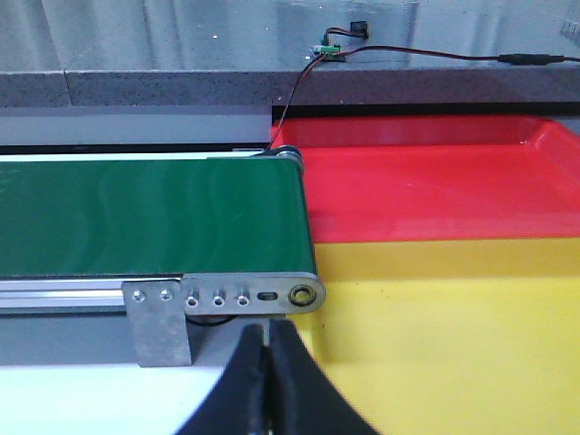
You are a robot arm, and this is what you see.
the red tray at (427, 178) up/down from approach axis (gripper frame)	down 61 millimeters
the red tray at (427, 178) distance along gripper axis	401 millimeters
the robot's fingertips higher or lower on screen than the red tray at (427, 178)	lower
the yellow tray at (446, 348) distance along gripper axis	173 millimeters
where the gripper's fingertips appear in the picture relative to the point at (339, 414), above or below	above
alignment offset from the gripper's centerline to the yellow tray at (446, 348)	right 113 millimeters; down 114 millimeters
